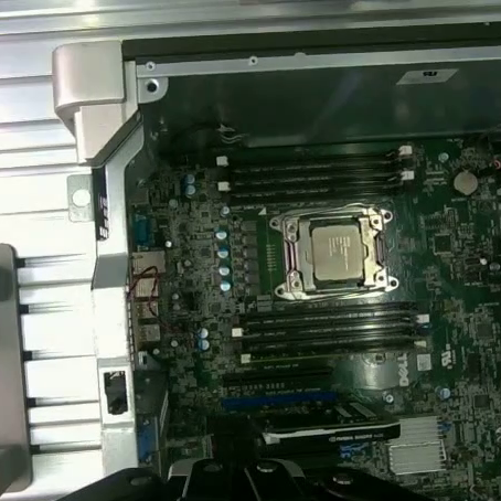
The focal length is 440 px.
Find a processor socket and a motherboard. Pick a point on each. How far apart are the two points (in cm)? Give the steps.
Processor socket: pixel (333, 245), depth: about 35.3 cm
Motherboard: pixel (317, 292), depth: about 35.6 cm
Difference across the image: about 4.0 cm
Depth difference = 35.6 - 35.3 = 0.3 cm
Straight-line distance = sqrt(difference across the image^2 + depth difference^2) = sqrt(4.0^2 + 0.3^2) = 4.0 cm
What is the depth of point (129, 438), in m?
0.20
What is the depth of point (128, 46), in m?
0.21
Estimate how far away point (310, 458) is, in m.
0.35
